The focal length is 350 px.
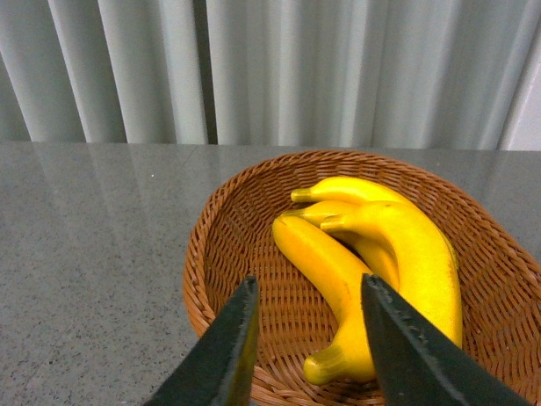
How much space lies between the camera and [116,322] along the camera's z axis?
0.947 feet

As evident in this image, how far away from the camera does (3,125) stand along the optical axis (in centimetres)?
67.0

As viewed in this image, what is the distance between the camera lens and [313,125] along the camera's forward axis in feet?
2.116

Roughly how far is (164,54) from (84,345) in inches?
19.70

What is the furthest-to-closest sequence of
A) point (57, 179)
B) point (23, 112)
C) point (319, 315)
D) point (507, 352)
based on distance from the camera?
point (23, 112) → point (57, 179) → point (319, 315) → point (507, 352)

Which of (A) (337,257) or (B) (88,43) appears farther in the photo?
(B) (88,43)

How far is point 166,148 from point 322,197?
348mm

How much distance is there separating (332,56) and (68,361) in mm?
546

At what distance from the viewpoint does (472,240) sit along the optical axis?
309mm

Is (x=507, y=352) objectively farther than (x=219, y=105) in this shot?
No

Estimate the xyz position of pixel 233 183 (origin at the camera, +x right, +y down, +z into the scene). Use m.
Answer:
(-0.037, -0.019, 0.347)

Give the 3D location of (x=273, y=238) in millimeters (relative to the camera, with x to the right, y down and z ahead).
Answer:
(3, 36, 356)

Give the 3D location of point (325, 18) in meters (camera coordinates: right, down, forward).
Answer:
(0.087, -0.291, 0.551)

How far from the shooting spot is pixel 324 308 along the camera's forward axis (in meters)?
0.281

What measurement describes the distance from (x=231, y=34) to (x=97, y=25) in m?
0.235

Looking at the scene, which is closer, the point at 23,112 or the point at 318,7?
the point at 318,7

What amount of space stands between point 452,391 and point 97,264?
358 millimetres

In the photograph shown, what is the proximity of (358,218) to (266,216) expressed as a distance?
0.110 metres

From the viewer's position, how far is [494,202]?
460mm

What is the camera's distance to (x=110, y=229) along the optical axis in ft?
1.323

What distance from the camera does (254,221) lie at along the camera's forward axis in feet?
1.185

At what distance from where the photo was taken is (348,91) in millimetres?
592

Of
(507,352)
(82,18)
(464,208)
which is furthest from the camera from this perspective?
(82,18)
